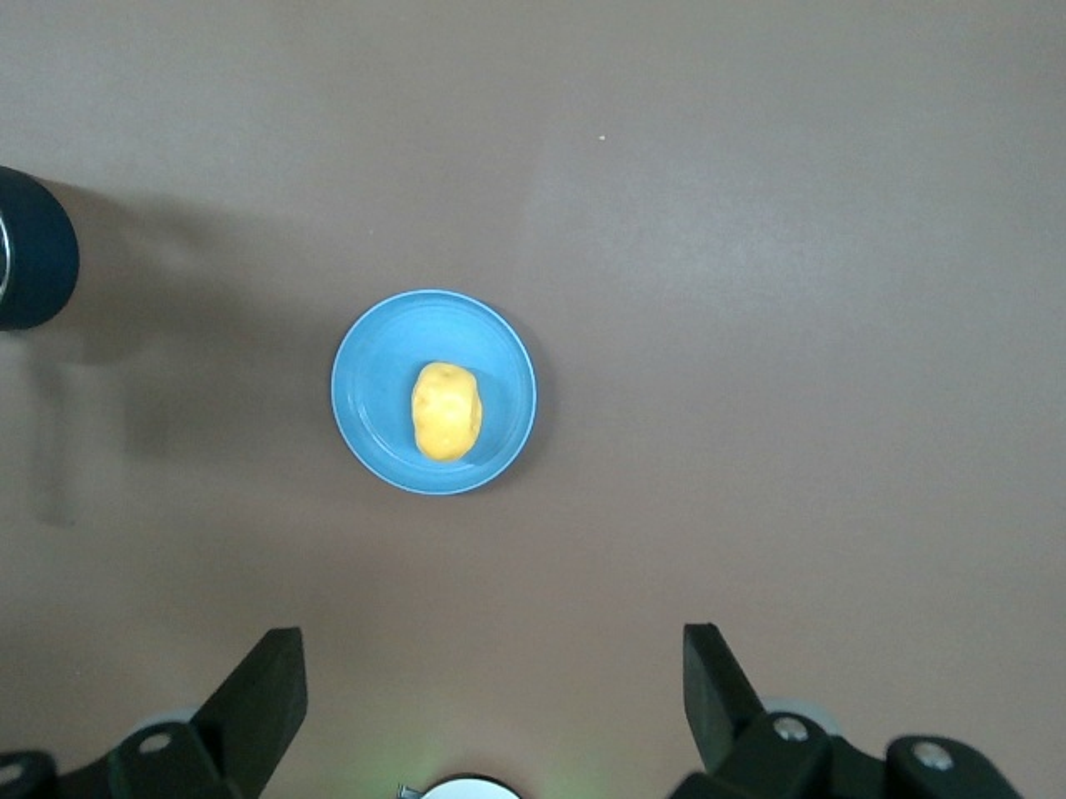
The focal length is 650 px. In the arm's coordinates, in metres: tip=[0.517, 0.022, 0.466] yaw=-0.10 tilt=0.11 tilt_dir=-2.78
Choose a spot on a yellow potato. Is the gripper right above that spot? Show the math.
Yellow potato: pixel (445, 403)
Spot straight below the gripper: (567, 384)
Offset right in the image ≈ -0.108 m
Offset up in the image ≈ -0.009 m
Image right, in the arm's axes = (cos(yaw), sin(yaw)) = (cos(-0.10), sin(-0.10)) = (0.995, -0.100)
Image up, in the arm's axes = (-sin(yaw), cos(yaw)) = (0.100, 0.995)
Move = offset right · image right + offset up · image up = -0.108 · (0.995, -0.100) + (-0.009) · (0.100, 0.995) = (-0.108, 0.002) m
New position = tip + move = (0.517, 0.022) + (-0.108, 0.002) = (0.409, 0.024) m
Distance to move = √((-0.108)² + 0.002²) = 0.108 m
Lined up (within 0.02 m)? 0.108 ≥ 0.02, so no
